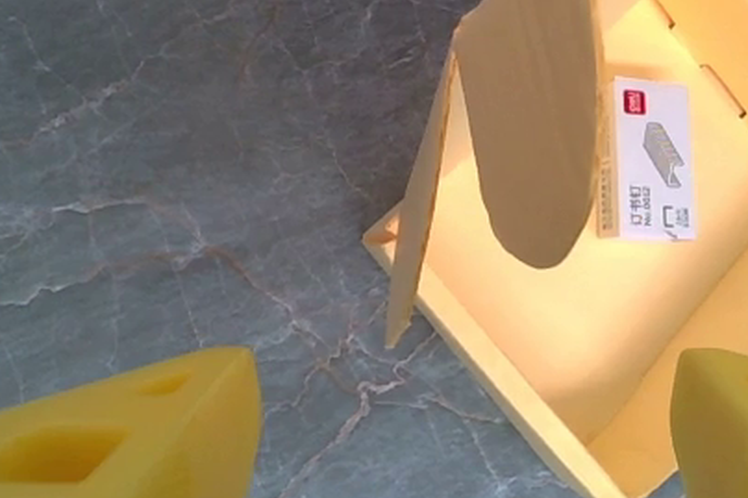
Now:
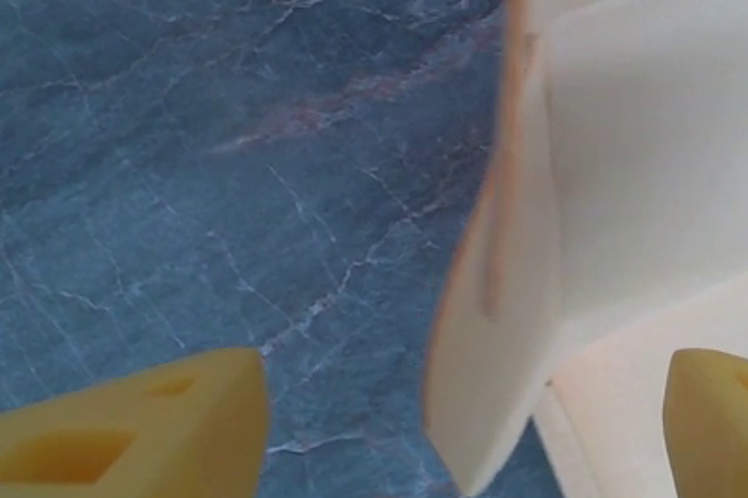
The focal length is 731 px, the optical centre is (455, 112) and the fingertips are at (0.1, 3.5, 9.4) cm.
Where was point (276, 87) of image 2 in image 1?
out of view
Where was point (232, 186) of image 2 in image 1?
out of view
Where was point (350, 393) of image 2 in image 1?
[136, 164]
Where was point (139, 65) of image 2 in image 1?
out of view
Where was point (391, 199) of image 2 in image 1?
[186, 6]
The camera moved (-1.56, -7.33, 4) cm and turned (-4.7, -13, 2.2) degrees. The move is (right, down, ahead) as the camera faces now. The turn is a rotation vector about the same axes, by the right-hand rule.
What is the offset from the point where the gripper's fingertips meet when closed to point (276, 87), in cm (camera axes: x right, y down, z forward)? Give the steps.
Same point in image 1: out of view, so can't triangulate
Depth ≈ 19.8 cm
Right of the camera = (x − centre x) × depth ÷ focal length = (276 − 455) × 19.8 ÷ 731 = -4.8 cm
Down from the camera = (y − centre y) × depth ÷ focal length = (87 − 112) × 19.8 ÷ 731 = -0.7 cm
Offset = (right, down, depth) − fingertips = (-4.8, -0.7, 19.8) − (0.1, 3.5, 9.4) = (-4.9, -4.2, 10.4) cm
Between the fingers? no
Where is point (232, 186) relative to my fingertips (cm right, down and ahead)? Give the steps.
Same point in image 1: out of view, so can't triangulate
Depth ≈ 19.4 cm
Right of the camera = (x − centre x) × depth ÷ focal length = (232 − 455) × 19.4 ÷ 731 = -5.9 cm
Down from the camera = (y − centre y) × depth ÷ focal length = (186 − 112) × 19.4 ÷ 731 = 2.0 cm
Offset = (right, down, depth) − fingertips = (-5.9, 2.0, 19.4) − (0.1, 3.5, 9.4) = (-6.0, -1.5, 10.0) cm
Between the fingers? no
